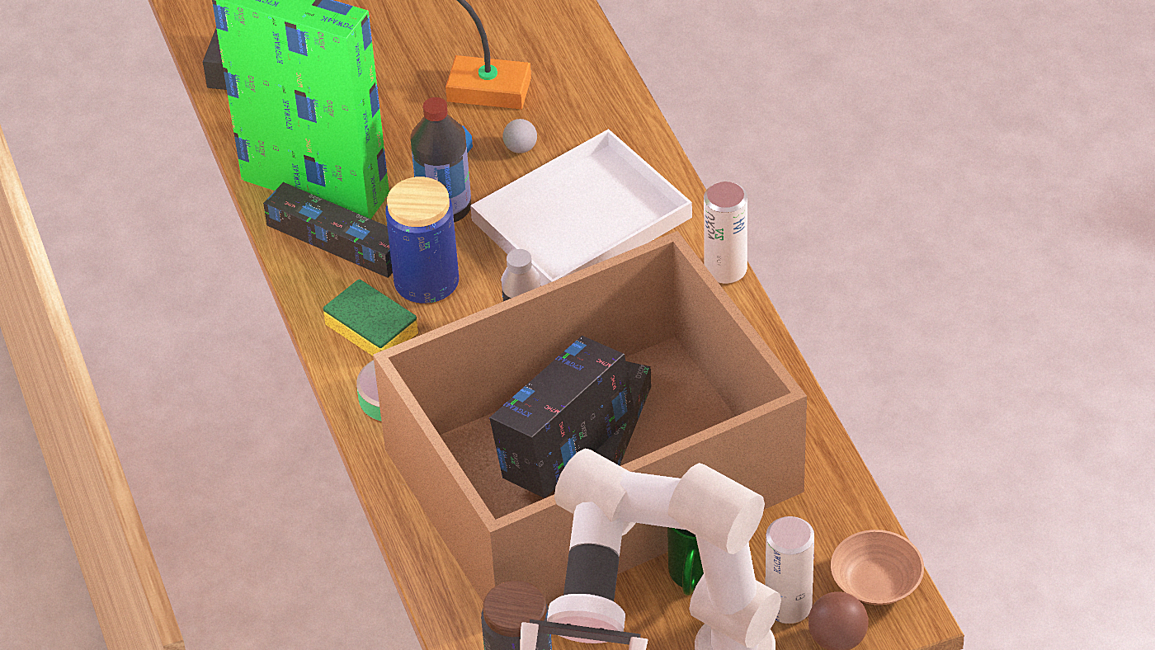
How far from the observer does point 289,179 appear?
12.677ft

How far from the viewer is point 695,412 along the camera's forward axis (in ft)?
11.845

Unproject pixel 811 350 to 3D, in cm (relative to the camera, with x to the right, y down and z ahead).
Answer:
(35.5, 3.8, 458.4)

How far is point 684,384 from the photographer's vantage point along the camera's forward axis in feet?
11.944

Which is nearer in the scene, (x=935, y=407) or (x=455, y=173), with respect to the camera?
(x=455, y=173)

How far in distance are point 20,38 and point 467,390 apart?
1852 millimetres

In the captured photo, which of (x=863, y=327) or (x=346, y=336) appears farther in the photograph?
(x=863, y=327)

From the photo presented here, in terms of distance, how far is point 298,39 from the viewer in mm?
3662

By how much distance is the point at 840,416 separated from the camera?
14.739 ft

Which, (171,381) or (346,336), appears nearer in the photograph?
(346,336)

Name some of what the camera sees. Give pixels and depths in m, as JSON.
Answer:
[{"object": "tray", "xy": [582, 208], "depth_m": 3.850}, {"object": "bottle", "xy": [442, 153], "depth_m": 3.754}]

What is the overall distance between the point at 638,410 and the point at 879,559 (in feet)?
1.154

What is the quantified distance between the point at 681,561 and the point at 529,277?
43.9 centimetres

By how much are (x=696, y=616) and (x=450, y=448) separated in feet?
1.455

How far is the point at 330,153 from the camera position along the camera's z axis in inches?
149.17

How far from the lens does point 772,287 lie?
4.676m

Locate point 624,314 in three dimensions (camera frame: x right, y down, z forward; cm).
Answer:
(5.6, -1.2, 361.8)

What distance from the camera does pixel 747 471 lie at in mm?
3442
